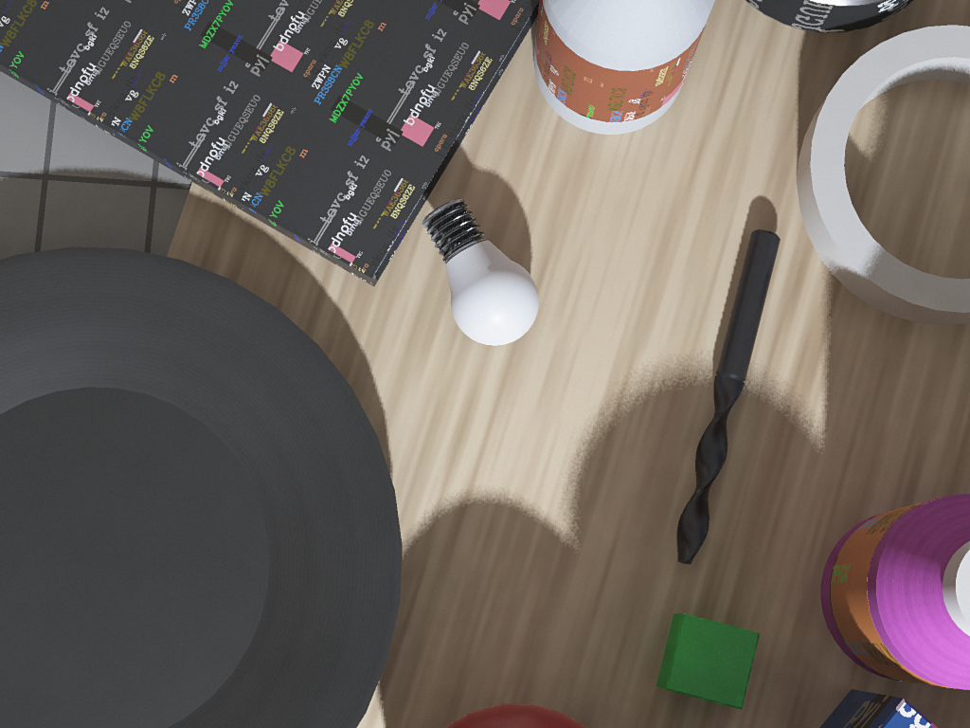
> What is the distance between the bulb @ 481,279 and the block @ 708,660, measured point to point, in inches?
5.6 inches
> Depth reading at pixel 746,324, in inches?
Estimated at 22.6 inches.
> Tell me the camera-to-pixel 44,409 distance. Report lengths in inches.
I'd say 22.6 inches.
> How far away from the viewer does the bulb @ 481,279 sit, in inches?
I'd say 21.9 inches.
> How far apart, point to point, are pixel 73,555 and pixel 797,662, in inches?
Around 9.6 inches.
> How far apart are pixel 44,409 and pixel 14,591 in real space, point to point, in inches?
2.4 inches or so.
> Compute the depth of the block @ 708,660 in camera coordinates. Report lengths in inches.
Around 21.2 inches.
